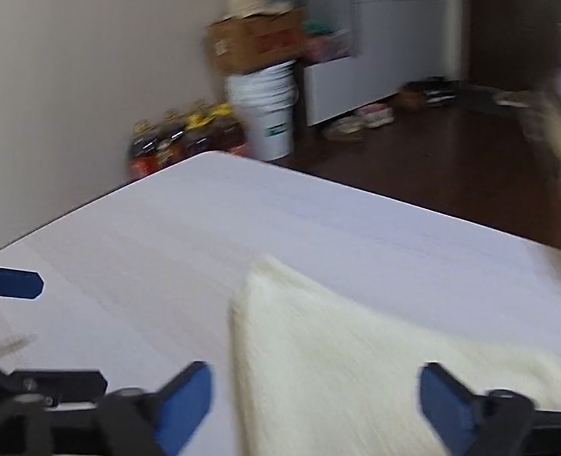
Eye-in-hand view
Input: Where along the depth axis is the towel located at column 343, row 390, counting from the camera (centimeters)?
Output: 23.2 centimeters
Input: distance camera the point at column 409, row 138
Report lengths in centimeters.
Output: 241.5 centimeters
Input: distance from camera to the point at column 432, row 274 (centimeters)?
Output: 34.7 centimeters
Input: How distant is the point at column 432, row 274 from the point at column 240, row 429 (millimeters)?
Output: 194 millimeters
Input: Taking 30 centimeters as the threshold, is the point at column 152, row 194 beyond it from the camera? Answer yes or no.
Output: Yes
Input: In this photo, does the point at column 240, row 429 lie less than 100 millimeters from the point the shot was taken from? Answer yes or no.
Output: No
